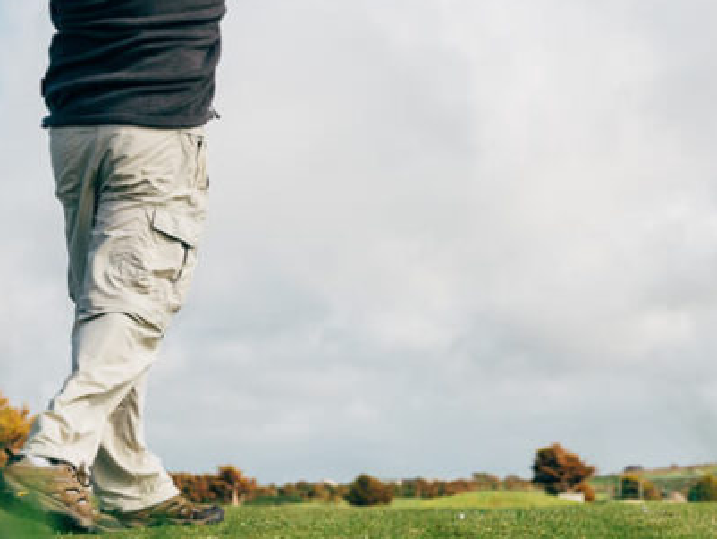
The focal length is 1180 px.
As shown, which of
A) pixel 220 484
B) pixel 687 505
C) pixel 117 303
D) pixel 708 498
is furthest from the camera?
pixel 220 484

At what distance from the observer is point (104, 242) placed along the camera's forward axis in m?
4.51

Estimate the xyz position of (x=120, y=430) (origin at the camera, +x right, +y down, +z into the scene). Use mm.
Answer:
(-935, 640, 4857)

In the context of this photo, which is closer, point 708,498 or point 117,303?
point 117,303

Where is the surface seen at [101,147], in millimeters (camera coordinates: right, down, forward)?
(-952, -455, 4554)

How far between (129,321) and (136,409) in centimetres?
56

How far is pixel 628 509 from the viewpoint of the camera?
5187 mm

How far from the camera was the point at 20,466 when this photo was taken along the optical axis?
13.2 ft

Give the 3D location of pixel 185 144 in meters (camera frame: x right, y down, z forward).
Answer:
(-0.66, -0.48, 4.66)

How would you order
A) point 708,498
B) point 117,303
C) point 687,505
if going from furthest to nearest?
1. point 708,498
2. point 687,505
3. point 117,303

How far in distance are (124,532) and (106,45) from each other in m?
1.84

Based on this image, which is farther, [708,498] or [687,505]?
[708,498]

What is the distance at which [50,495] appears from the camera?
3.99 meters

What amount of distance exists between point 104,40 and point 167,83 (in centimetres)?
29

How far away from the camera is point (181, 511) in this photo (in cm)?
498

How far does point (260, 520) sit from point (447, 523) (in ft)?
3.16

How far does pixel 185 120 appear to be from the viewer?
4664mm

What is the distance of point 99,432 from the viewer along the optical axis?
169 inches

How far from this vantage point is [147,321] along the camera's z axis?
4.49m

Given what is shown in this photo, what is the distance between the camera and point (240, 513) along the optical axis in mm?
5627

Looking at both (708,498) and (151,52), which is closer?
(151,52)

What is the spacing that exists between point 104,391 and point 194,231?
2.39 ft

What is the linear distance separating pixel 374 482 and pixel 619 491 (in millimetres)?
1794
